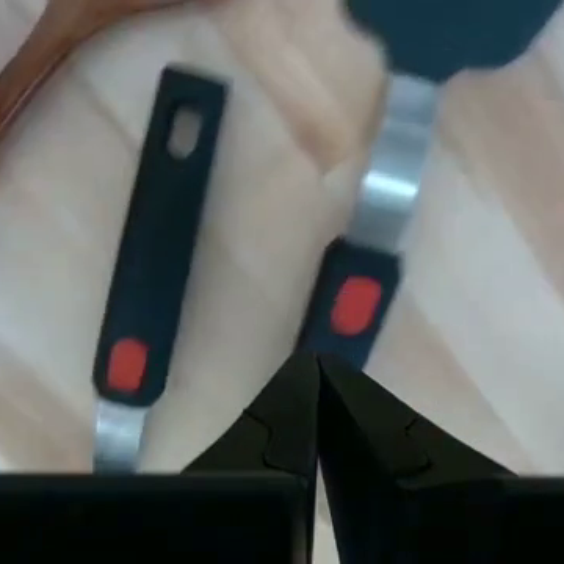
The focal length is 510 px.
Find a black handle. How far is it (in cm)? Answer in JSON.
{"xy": [171, 180], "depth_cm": 16.2}
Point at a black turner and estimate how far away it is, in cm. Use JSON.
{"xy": [444, 36], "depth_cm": 15.8}
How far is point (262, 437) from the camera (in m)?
0.067
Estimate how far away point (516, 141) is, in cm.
17.2
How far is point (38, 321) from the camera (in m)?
0.196
